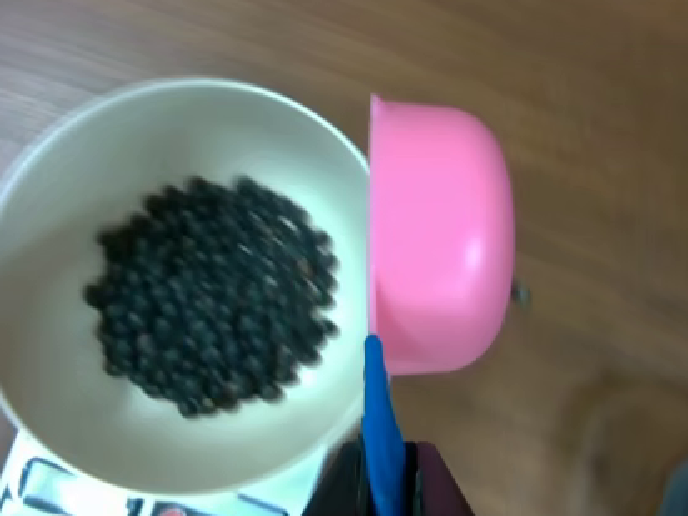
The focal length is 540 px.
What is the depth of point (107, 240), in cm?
26.0
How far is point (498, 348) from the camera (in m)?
0.319
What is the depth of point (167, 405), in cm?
25.4
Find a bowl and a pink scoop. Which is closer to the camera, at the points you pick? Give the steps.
Bowl: at (169, 130), depth ~ 24.2 cm
Pink scoop: at (442, 210), depth ~ 11.7 cm
Depths: 11.7 < 24.2
Answer: pink scoop
